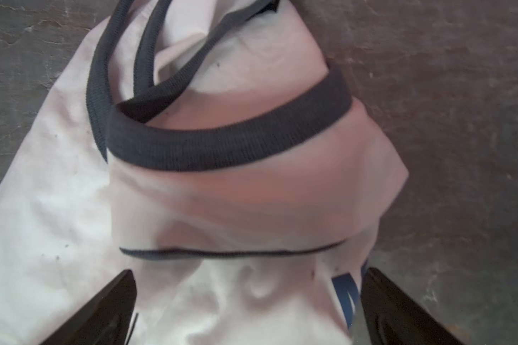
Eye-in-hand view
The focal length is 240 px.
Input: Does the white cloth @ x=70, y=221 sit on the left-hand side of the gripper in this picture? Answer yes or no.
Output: Yes.
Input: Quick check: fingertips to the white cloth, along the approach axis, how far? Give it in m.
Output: The white cloth is 0.041m ahead.
